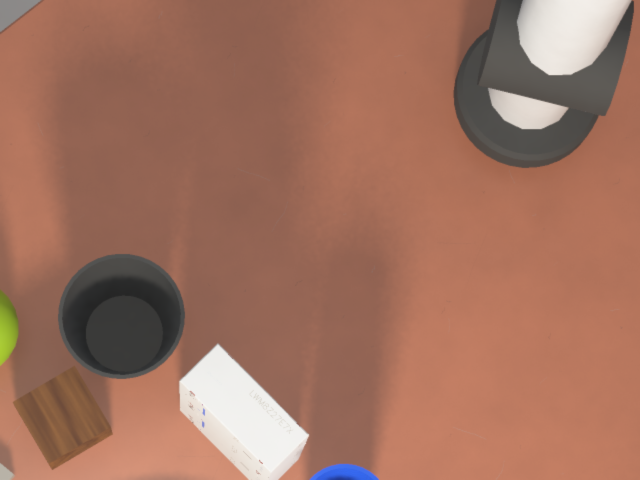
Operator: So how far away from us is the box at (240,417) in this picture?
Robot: 6.0ft
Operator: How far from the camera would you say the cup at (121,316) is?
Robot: 6.6ft
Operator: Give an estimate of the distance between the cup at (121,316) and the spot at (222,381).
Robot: 0.7ft
